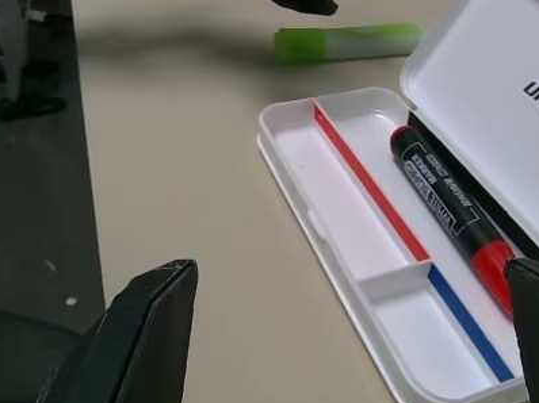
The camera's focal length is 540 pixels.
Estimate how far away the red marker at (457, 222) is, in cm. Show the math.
True size ≈ 1.8 cm
Edge pixels: (445, 231), (478, 208)
Size in pixels = √((478 - 445)² + (231 - 208)²) = 40 px
Distance = focal length × true size / size in pixels = 540 × 1.8 / 40 = 24.3 cm
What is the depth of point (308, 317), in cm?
21.4
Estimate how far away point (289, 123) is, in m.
0.30
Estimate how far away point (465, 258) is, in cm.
23.3
